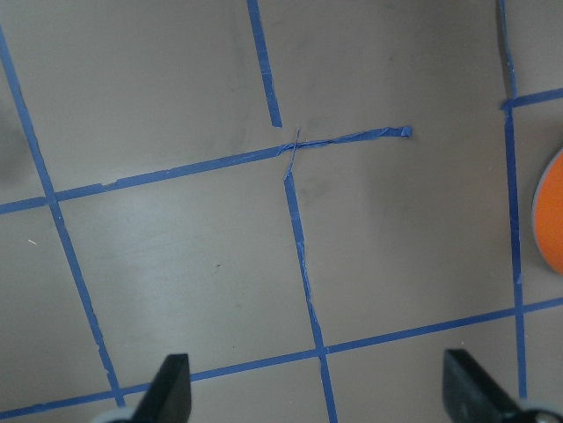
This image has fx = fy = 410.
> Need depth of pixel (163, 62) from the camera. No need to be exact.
about 0.40 m
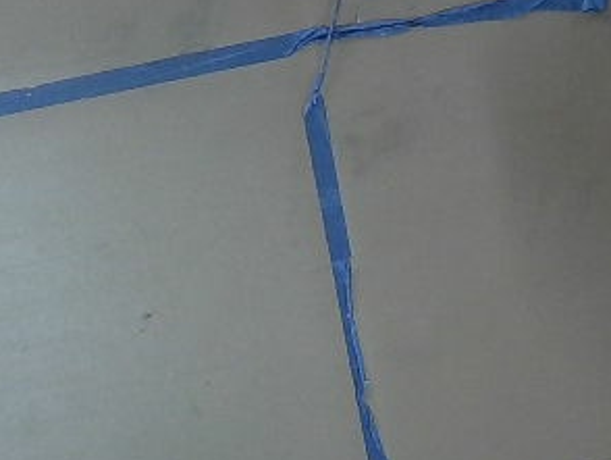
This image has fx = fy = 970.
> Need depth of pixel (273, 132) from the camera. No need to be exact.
about 0.43 m
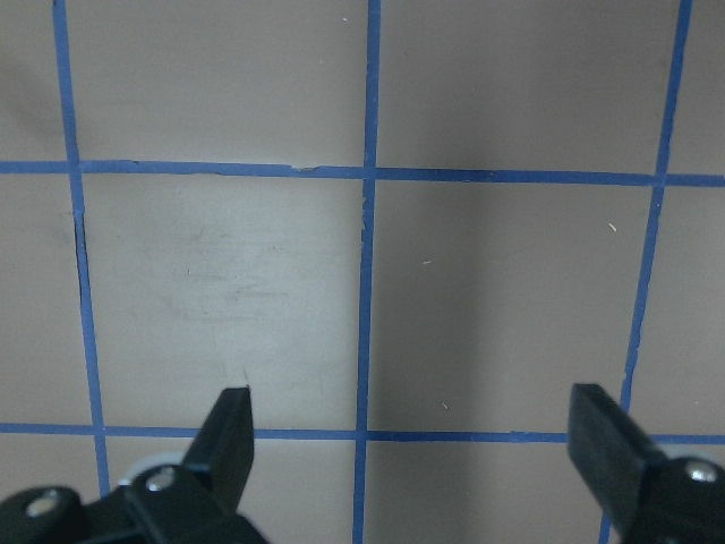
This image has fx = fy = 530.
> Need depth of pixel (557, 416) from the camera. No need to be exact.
about 0.48 m
